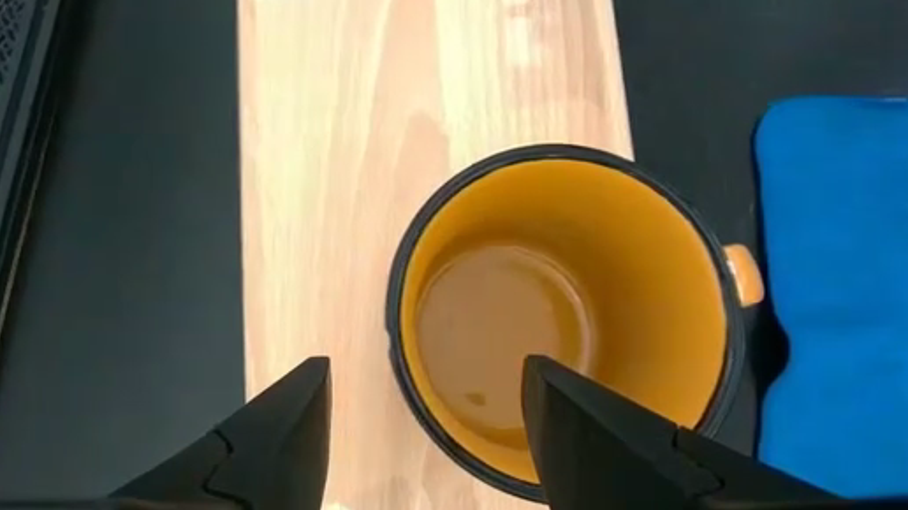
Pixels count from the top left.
[request] What's the offset between my fingertips and the blue cloth at column 843, row 148, per axis of my own frame? Reply in plain English.
[reply] You'd move 24.5cm to the right, 2.1cm up and 22.2cm forward.
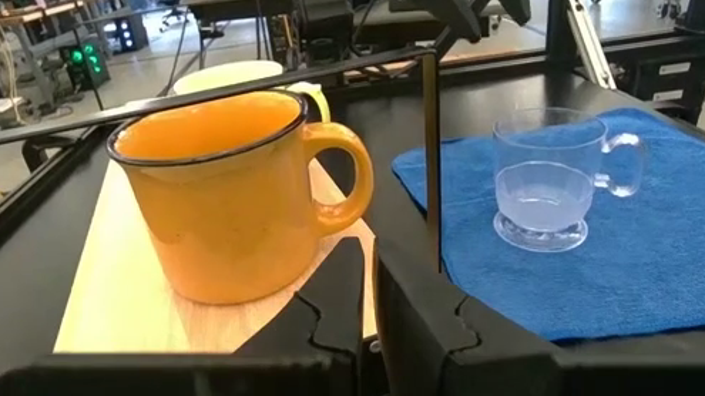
[request] What's the offset between my fingertips and the blue cloth at column 671, row 268, per axis of my own frame? Reply in plain English.
[reply] You'd move 21.1cm to the right, 9.7cm down and 16.1cm forward.
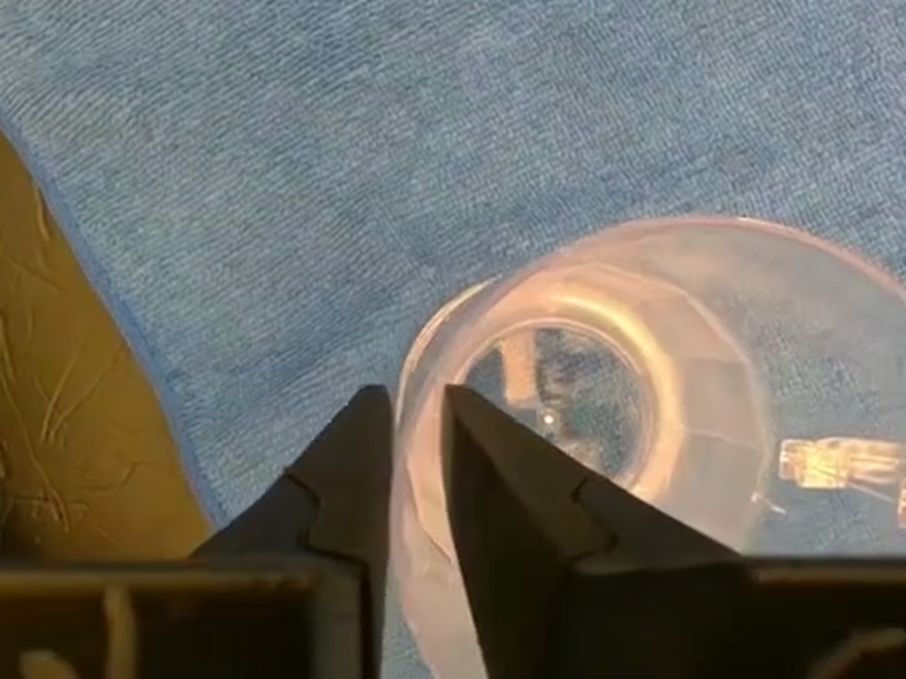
[request] What's the offset between my fingertips and the blue cloth at column 332, row 105, per axis of my own frame? Reply in plain English.
[reply] You'd move 1.5cm to the left, 4.4cm up and 5.5cm forward.
